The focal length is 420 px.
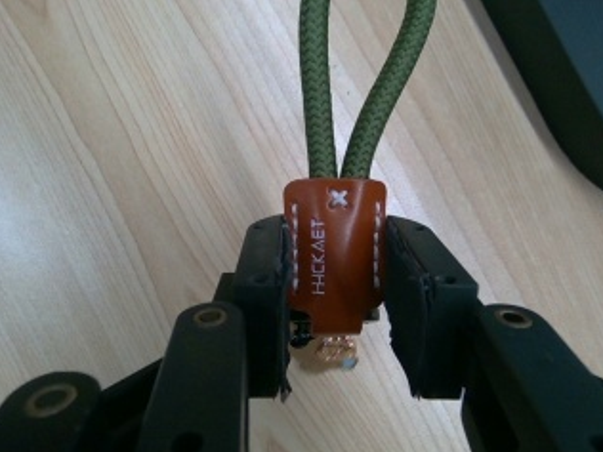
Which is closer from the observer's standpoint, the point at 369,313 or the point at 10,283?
the point at 369,313

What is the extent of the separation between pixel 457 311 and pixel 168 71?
0.165 meters

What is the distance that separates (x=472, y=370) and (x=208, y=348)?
4.7 centimetres

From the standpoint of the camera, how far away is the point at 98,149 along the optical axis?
0.182 metres

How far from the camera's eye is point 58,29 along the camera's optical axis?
184 millimetres

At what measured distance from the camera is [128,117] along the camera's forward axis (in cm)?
18.4

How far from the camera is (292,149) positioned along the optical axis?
0.188 meters

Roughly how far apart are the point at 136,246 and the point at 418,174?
131 mm

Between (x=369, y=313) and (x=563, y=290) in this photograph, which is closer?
(x=369, y=313)

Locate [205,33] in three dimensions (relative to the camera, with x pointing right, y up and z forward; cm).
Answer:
(-4.4, 8.8, 18.8)

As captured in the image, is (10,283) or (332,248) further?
(10,283)

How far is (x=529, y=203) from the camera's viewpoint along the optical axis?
0.636 feet

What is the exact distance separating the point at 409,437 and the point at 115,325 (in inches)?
5.45

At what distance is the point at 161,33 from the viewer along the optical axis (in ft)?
0.613

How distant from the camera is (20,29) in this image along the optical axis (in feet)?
0.600

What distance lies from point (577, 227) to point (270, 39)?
16.9 cm

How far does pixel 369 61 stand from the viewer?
0.631 feet

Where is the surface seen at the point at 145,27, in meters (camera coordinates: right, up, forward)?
(-0.070, 0.090, 0.186)

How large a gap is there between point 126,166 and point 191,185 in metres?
0.030

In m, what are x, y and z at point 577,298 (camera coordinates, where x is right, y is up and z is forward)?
(0.129, -0.034, 0.193)

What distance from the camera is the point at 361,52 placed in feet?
0.631
